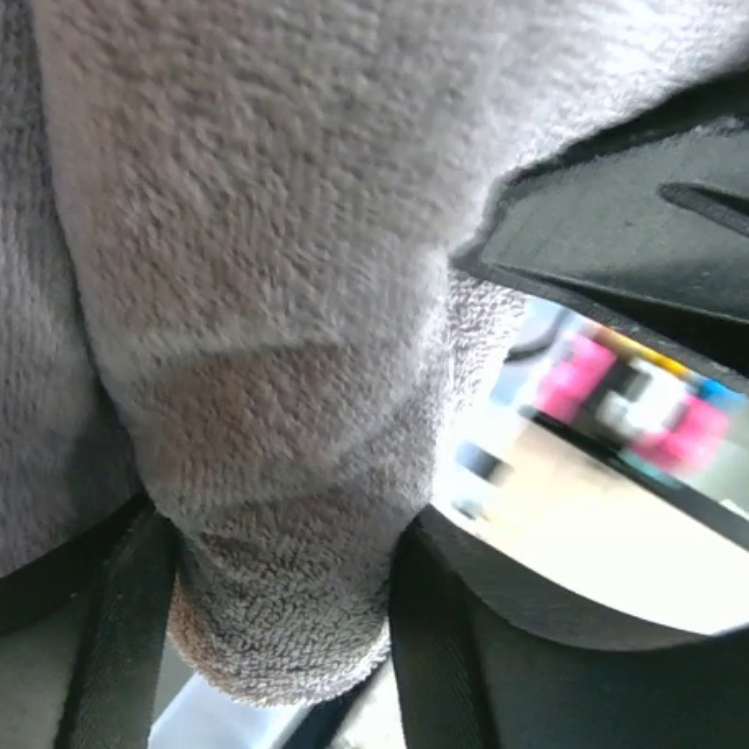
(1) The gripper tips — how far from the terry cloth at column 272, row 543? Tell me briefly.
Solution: roughly 4.4cm
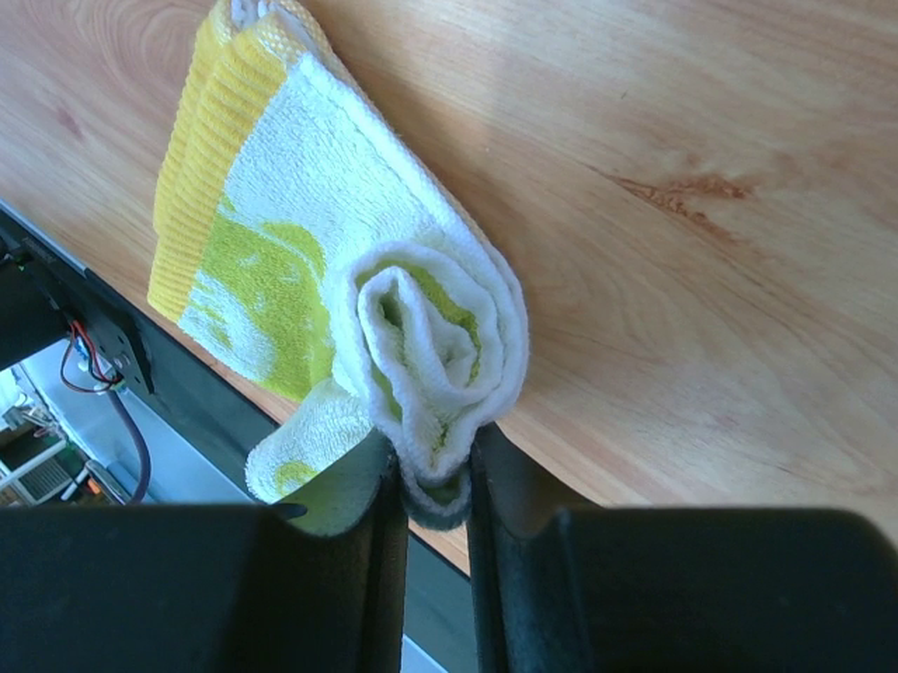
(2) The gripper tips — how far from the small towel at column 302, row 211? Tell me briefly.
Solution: roughly 6.4cm
